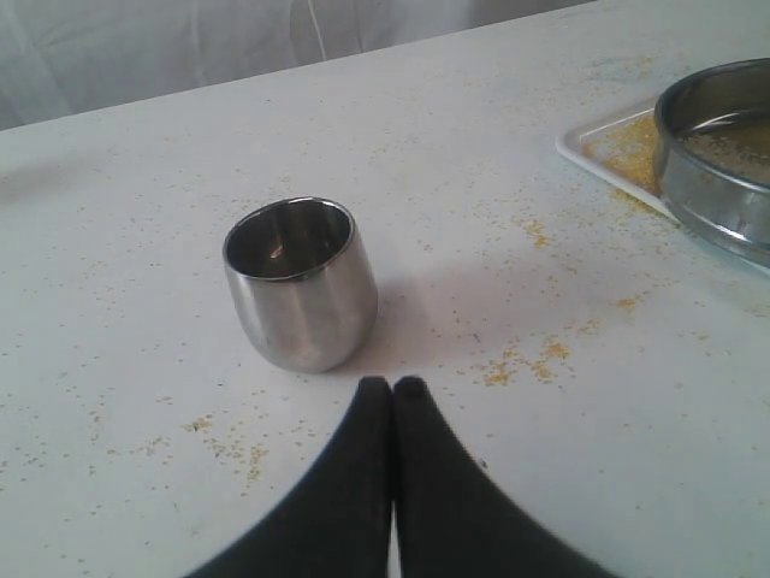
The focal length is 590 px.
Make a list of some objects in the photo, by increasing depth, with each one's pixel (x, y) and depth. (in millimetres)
stainless steel cup: [298, 272], 270 mm
white tray: [590, 145], 460 mm

